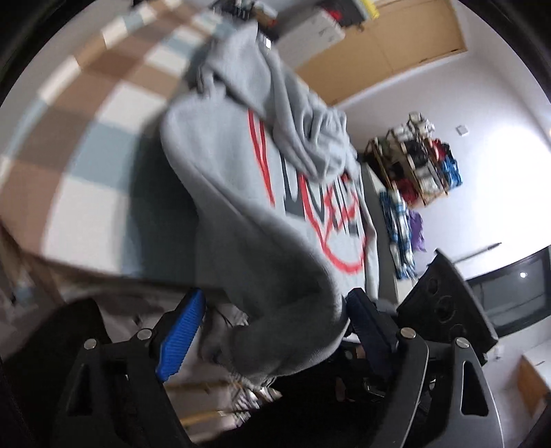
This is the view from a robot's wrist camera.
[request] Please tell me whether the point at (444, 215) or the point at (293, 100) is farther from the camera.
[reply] point at (444, 215)
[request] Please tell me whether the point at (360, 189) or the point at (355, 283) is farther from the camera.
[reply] point at (360, 189)
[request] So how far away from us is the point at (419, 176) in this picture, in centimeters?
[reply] 116.8
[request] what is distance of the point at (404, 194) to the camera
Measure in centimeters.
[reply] 126.9
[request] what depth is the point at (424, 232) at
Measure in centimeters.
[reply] 131.1
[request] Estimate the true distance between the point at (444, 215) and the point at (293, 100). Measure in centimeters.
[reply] 152.5
